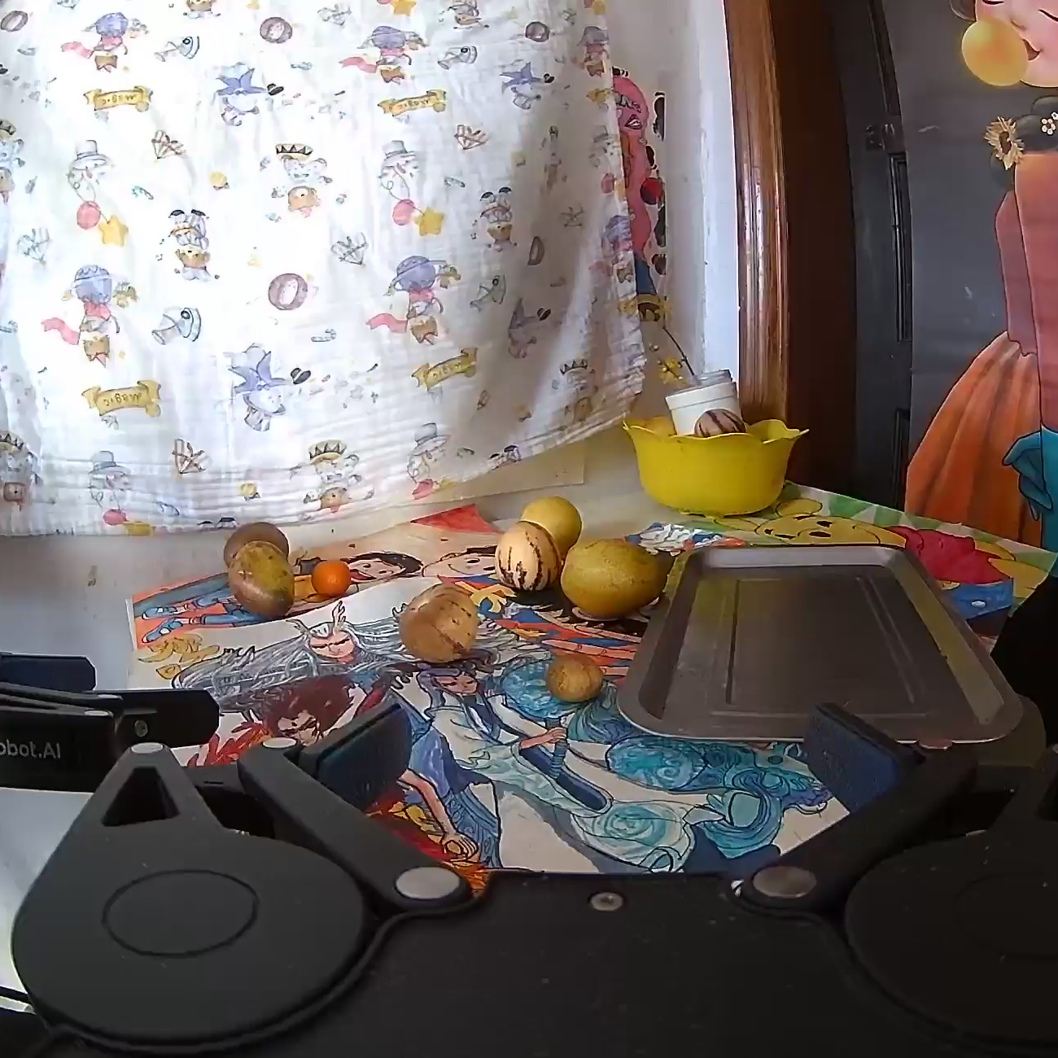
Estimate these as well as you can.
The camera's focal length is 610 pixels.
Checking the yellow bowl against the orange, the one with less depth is the orange.
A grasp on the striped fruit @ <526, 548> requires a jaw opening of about 5 cm.
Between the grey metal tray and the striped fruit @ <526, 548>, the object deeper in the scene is the striped fruit.
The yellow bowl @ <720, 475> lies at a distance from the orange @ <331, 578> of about 41 cm.
